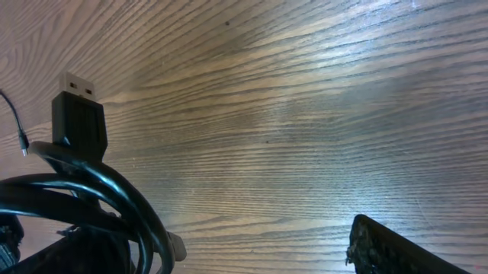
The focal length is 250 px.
> Is the tool tip left of the coil near (115,199)?
A: No
B: Yes
A
